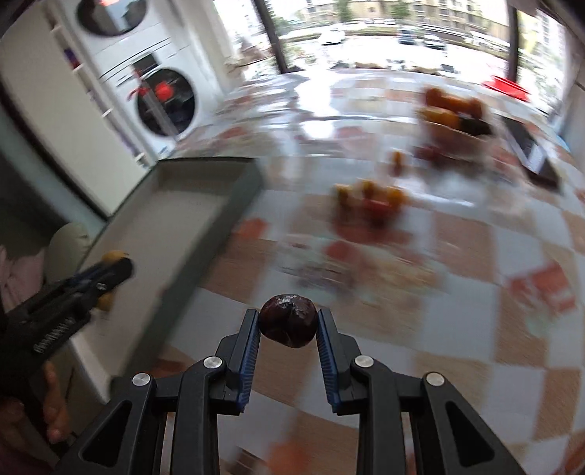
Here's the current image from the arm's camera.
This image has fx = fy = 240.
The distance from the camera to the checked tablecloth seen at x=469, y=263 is 6.3 inches.
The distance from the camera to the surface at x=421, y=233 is 7.4 inches.
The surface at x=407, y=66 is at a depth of 50.8 inches.
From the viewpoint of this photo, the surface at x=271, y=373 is 6.0 inches away.
